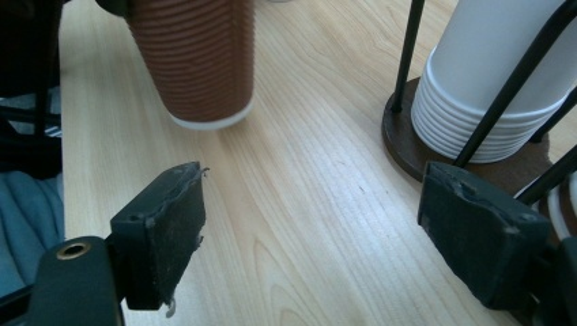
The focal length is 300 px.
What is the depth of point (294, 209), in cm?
20.4
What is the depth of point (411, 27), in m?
0.17
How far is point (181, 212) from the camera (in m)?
0.07
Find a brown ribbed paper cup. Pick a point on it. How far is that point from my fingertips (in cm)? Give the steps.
Where the fingertips would meet: pixel (311, 180), depth ≈ 11.2 cm
Brown ribbed paper cup: pixel (193, 34), depth ≈ 14.5 cm
Ahead = object depth − fingertip depth = 14.5 − 11.2 = 3.3 cm
Right of the fingertips ≈ -5.5 cm
Down from the fingertips ≈ -7.0 cm
Total distance = √(ahead² + right² + down²) = √(3.3² + (-5.5)² + (-7.0)²) = 9.5 cm
